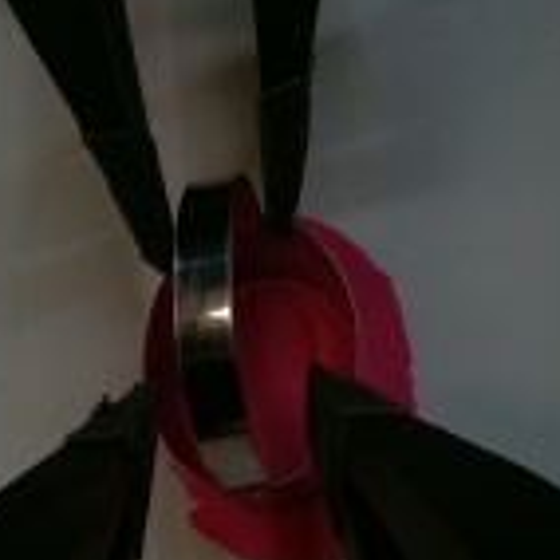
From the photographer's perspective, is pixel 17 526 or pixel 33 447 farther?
pixel 33 447

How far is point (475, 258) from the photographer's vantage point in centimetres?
20.8

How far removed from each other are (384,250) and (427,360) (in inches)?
1.25

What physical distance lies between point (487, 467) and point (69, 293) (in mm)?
171

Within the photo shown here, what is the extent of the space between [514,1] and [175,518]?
0.18 metres

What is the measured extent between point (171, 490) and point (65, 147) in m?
0.12

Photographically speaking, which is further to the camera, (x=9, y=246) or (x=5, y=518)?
(x=9, y=246)

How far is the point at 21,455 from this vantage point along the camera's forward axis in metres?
0.21

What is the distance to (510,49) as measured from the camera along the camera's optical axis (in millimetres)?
229

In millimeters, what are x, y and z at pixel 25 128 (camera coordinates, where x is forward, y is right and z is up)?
(253, -107, 49)

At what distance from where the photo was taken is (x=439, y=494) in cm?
9.0

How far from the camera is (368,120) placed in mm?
230

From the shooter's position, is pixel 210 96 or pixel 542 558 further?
pixel 210 96

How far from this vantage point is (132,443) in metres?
0.12

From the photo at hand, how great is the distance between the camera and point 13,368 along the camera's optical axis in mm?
220

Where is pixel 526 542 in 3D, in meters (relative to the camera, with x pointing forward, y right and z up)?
(0.079, 0.030, -0.025)

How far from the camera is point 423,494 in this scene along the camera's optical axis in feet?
0.30

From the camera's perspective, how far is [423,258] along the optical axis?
8.31 inches

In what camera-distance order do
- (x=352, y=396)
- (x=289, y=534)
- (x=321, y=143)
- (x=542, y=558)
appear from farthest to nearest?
(x=321, y=143)
(x=289, y=534)
(x=352, y=396)
(x=542, y=558)

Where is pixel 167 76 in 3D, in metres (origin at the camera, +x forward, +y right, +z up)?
(0.249, -0.045, 0.061)

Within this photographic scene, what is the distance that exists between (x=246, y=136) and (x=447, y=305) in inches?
3.38

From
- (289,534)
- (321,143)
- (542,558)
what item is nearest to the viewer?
(542,558)

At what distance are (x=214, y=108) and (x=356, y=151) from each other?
5.6 centimetres
